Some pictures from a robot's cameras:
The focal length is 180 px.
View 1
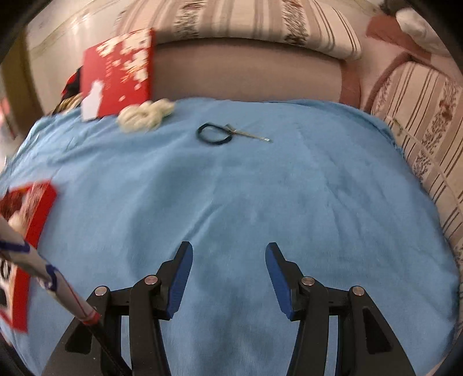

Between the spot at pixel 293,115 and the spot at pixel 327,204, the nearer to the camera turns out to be the spot at pixel 327,204.
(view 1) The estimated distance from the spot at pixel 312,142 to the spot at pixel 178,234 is 27 cm.
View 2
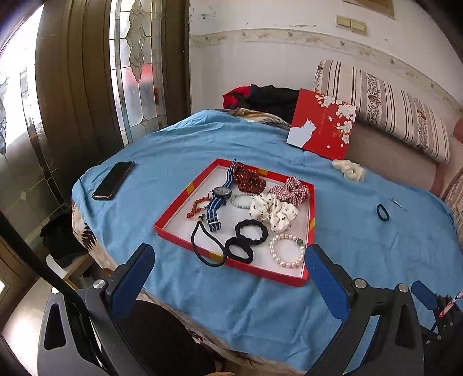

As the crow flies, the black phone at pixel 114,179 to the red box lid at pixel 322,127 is 71 cm.
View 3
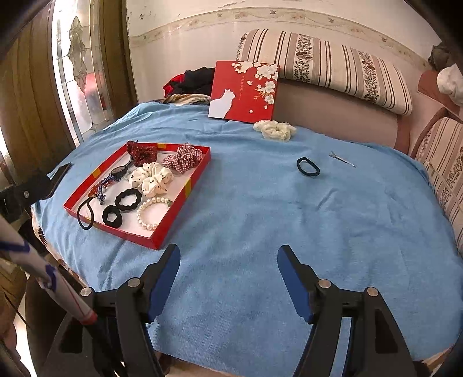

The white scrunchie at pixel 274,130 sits 48 cm from the camera.
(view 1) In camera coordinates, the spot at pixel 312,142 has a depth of 28 cm.
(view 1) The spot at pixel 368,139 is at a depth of 31 cm.
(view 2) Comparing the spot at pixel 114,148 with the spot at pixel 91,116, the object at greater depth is the spot at pixel 114,148.
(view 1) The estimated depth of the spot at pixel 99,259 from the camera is 15 cm.
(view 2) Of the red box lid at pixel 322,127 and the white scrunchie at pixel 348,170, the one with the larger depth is the red box lid.
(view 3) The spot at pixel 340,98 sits 49 cm from the camera.
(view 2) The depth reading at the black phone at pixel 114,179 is 42 cm.
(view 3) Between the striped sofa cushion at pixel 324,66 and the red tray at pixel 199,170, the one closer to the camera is the red tray.
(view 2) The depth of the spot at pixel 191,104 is 118 cm.
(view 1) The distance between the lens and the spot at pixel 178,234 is 18 cm.
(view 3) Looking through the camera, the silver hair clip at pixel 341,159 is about 42 cm away.
